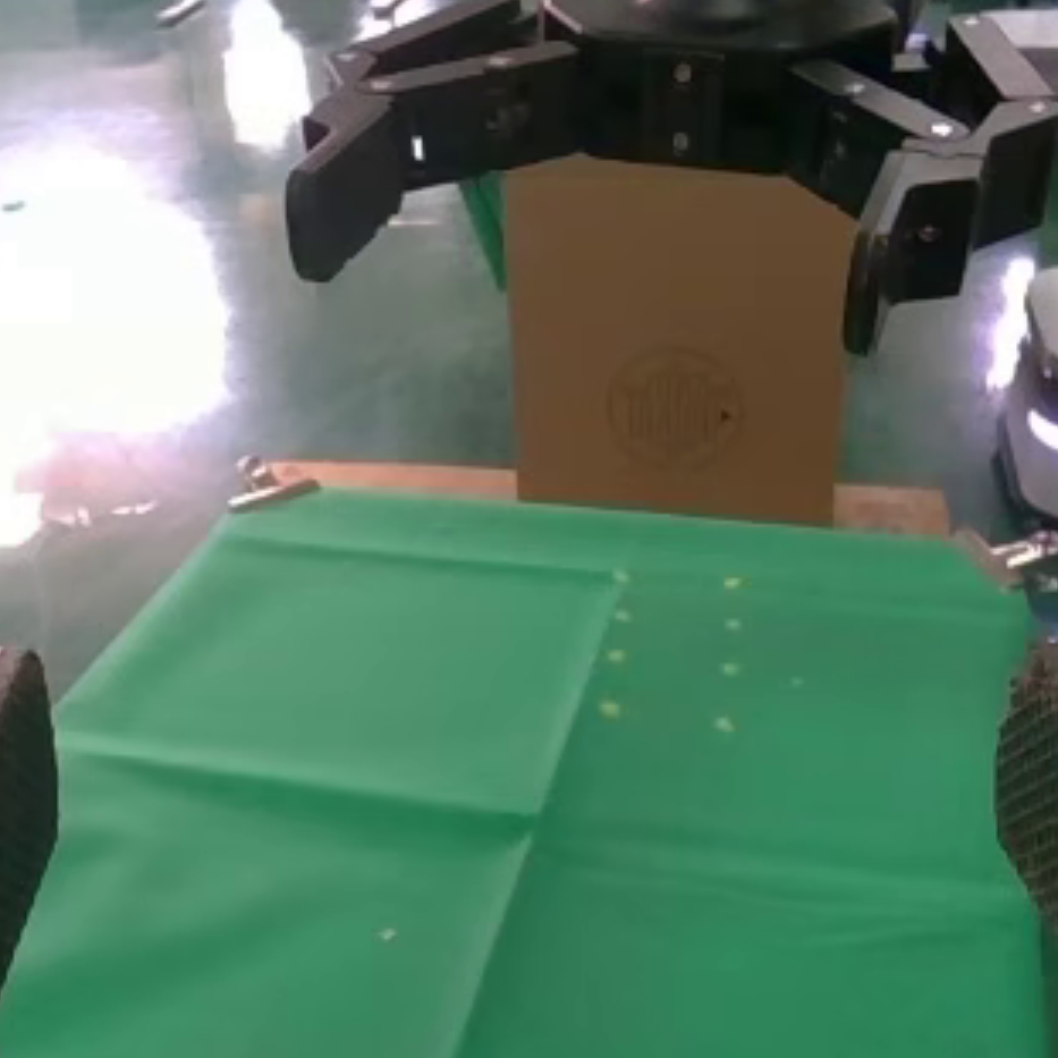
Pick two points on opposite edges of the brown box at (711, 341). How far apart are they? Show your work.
Actual span ≈ 35.6 cm
Edge pixels: (513, 326), (842, 352)
Span in the image = √((842 - 513)² + (352 - 326)²) = 330 px
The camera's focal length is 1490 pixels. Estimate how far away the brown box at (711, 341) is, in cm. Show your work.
Distance = focal length × actual span / span in the image = 1490 × 35.6 / 330 = 160.7 cm
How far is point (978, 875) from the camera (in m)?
0.807
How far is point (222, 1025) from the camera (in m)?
0.708
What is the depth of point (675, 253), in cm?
155.6
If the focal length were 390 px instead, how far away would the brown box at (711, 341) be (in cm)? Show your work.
Distance = focal length × actual span / span in the image = 390 × 35.6 / 330 = 42.1 cm
